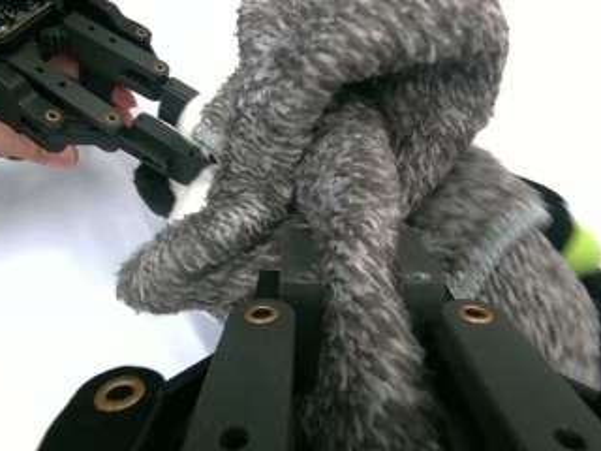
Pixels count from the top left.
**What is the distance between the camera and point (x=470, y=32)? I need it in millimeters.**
Looks like 87 mm.

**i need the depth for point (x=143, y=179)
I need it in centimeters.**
I'd estimate 21.1 cm.

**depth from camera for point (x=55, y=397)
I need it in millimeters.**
Estimated at 239 mm.

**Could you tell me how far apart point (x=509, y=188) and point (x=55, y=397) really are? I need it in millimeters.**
It comes to 261 mm.

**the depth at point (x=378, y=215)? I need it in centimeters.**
The camera is 8.7 cm from point (x=378, y=215).

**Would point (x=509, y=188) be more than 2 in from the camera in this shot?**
yes

